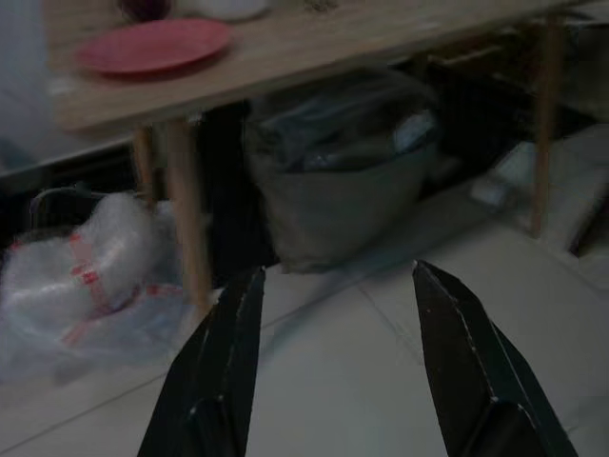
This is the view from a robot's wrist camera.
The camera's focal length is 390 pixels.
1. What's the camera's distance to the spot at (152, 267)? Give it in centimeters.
94.2 cm
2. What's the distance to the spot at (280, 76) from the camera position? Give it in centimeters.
46.0 cm
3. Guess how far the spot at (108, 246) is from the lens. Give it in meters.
0.875 m
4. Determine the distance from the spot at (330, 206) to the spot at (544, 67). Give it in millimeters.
580 mm
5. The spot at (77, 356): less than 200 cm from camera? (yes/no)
Yes
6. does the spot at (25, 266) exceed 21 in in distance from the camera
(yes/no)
Yes
